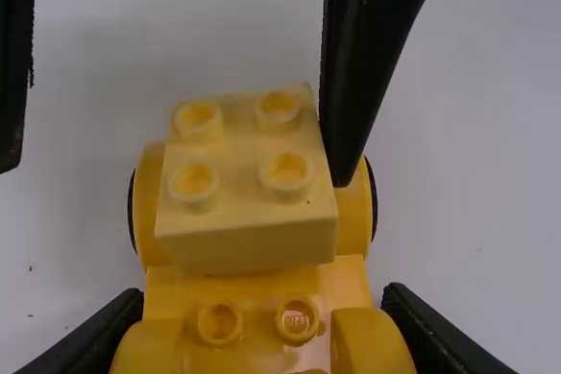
- Vertical misalignment, gripper frame, to the paler yellow block near column 246, row 174: how much and which way? In meters, please. No need to be exact. Leave out the unit. Use signs: + is down.
= -0.04
- What's the z-distance of the paler yellow block near column 246, row 174 from the camera? In meters, please. No need to be exact. Leave out the unit.
= 0.07
